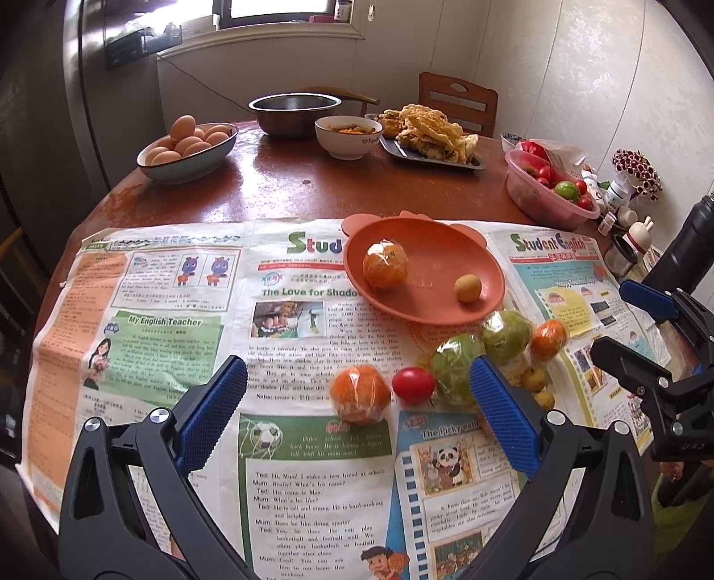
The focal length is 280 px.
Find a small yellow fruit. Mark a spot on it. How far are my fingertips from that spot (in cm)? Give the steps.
Where the fingertips would meet: pixel (356, 357), depth ≈ 13.1 cm
Small yellow fruit: pixel (467, 288), depth ≈ 23.6 cm
Forward = object depth − fingertip depth = 23.6 − 13.1 = 10.5 cm
Right of the fingertips ≈ 10.1 cm
Down from the fingertips ≈ -3.2 cm
Distance = √(forward² + right² + down²) = √(10.5² + 10.1² + (-3.2)²) = 14.9 cm
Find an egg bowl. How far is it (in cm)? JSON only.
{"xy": [188, 147], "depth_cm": 32.7}
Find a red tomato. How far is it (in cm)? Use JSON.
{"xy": [413, 385], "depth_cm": 17.3}
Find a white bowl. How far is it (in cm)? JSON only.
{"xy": [348, 134], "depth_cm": 37.1}
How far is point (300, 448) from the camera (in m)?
0.155
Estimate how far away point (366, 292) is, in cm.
23.1
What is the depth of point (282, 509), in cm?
12.6
